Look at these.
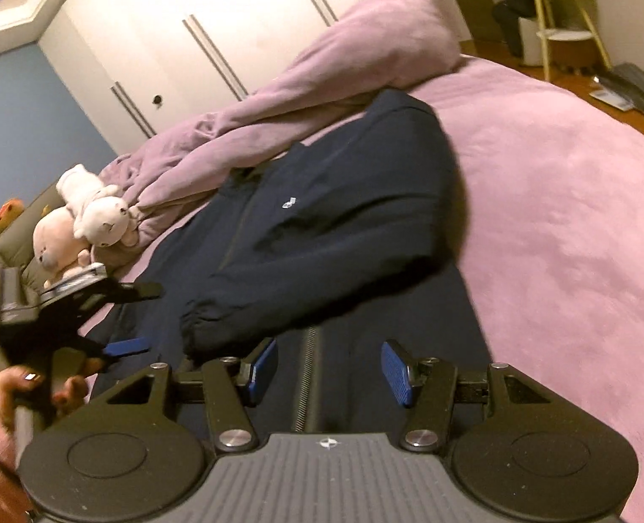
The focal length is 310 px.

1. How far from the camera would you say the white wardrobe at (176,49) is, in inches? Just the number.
66.9
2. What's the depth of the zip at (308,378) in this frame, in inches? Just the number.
8.9
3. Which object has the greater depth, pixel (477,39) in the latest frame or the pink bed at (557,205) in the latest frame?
pixel (477,39) in the latest frame
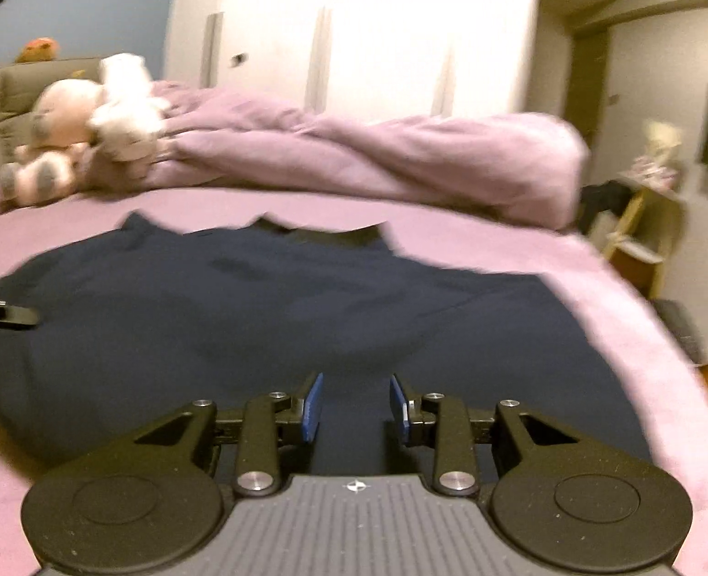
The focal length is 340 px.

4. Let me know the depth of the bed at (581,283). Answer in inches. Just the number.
18.4
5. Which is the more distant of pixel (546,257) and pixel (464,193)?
pixel (464,193)
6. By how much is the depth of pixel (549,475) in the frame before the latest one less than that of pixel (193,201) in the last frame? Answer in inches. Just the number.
24.3
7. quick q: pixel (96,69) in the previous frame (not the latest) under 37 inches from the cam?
no
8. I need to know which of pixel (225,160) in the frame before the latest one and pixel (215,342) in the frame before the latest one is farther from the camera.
pixel (225,160) in the frame before the latest one
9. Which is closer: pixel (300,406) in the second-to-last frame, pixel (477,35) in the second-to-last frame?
pixel (300,406) in the second-to-last frame
